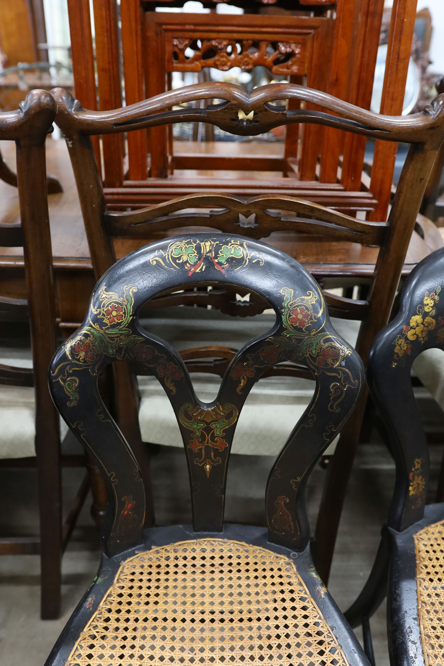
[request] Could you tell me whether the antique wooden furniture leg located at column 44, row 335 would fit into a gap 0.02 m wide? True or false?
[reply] False
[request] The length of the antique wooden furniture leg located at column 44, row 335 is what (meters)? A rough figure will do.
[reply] 0.99
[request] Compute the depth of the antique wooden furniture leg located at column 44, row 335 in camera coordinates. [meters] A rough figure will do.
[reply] 1.44
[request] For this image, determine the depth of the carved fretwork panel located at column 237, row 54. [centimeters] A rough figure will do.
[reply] 150
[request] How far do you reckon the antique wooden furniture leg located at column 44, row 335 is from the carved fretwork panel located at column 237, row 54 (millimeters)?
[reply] 677
